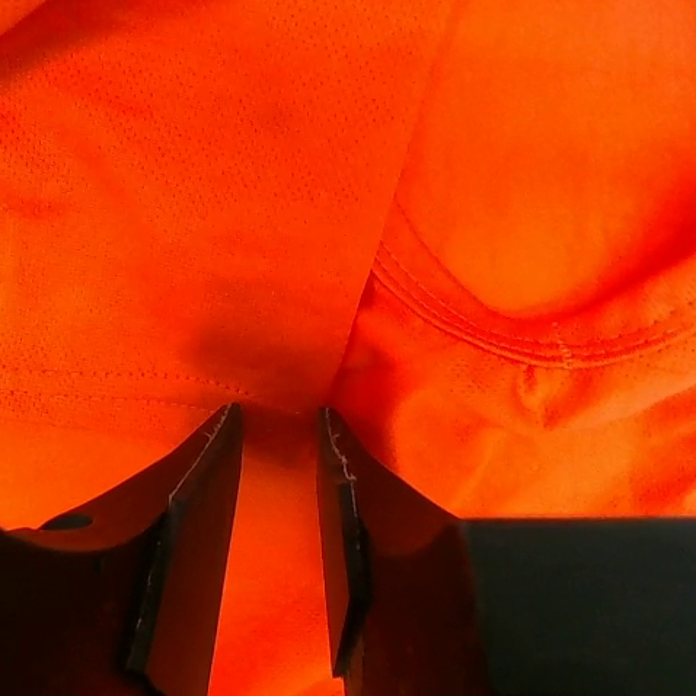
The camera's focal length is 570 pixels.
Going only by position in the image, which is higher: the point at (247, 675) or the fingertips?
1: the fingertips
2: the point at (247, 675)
1
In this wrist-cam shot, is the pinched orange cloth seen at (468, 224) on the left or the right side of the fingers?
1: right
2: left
1
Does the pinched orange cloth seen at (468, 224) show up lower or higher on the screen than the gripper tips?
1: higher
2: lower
1
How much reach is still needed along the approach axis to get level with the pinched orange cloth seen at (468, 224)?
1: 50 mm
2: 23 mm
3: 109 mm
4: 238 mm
2
